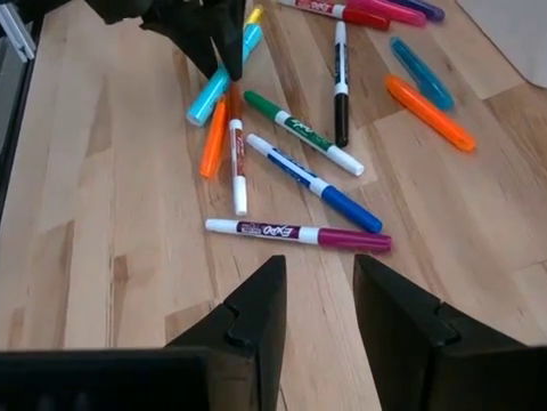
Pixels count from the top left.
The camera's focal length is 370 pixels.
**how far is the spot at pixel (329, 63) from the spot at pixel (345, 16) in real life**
53 mm

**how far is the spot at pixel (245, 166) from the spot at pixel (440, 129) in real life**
150 mm

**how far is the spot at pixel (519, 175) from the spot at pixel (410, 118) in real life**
83 mm

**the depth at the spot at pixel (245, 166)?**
305 mm

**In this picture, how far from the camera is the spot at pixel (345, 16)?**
337 mm

